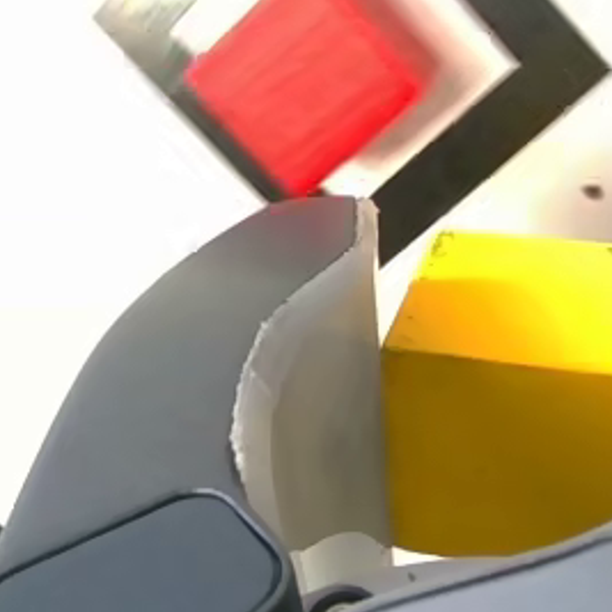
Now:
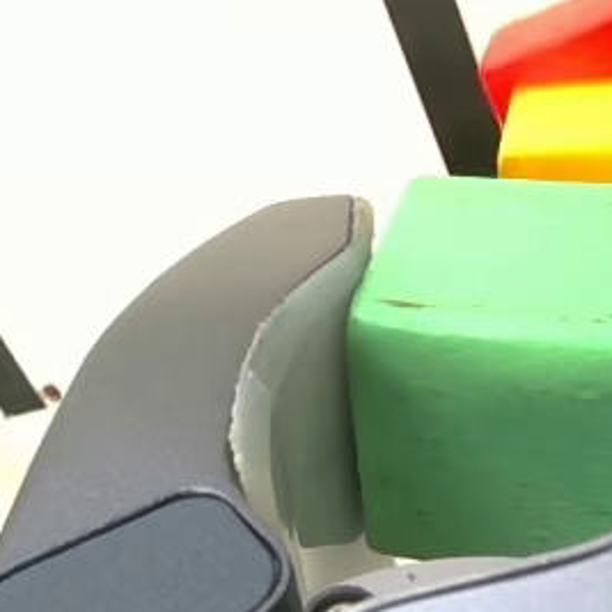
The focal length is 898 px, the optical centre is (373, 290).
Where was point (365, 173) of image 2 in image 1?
[200, 229]
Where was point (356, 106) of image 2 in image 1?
[164, 172]
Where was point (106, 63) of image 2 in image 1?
out of view
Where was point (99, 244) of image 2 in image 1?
[21, 387]
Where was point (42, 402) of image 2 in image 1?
hidden
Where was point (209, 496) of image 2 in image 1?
on the gripper
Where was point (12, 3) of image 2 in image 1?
out of view
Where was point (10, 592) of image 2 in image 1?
on the gripper
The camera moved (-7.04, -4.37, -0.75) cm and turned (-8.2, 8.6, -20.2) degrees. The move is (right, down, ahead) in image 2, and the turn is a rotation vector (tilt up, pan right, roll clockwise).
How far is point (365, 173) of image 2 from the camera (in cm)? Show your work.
Match in image 1: (200, 229)
Lens distortion: small
With the camera's turn undone = (200, 229) rotated by (8.2, -8.6, 20.2) degrees = (109, 10)
Disparity in x = 109 - 365 = -256 px
Pixels from centre = 109 - 373 = -264 px
Depth = (focal length × move right - pixels from centre × move ahead) / disparity = (898 × (-7.04) - (-264) × (-0.75)) / (-256) = (-6321.92 - 198) / (-256) = -6519.92 / (-256) = 25.5 cm
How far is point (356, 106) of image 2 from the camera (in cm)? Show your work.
Match in image 1: (164, 172)
Lens distortion: small
With the camera's turn undone = (164, 172) rotated by (8.2, -8.6, 20.2) degrees = (91, -64)
Disparity in x = 91 - 356 = -265 px
Pixels from centre = 91 - 373 = -282 px
Depth = (focal length × move right - pixels from centre × move ahead) / disparity = (898 × (-7.04) - (-282) × (-0.75)) / (-265) = (-6321.92 - 211.5) / (-265) = -6533.42 / (-265) = 24.7 cm
